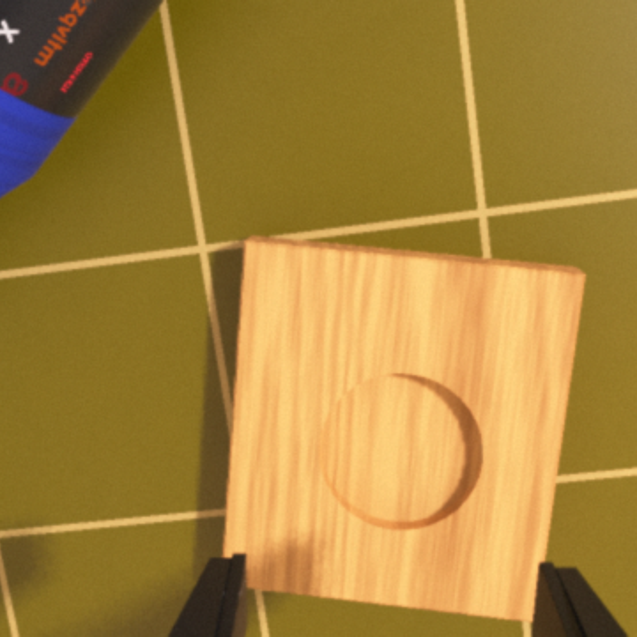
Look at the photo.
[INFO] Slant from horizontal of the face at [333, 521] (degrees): 0
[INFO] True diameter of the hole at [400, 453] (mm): 31
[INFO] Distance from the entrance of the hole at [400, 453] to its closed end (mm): 4
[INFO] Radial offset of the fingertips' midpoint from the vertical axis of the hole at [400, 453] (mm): 4
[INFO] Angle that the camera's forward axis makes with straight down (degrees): 12
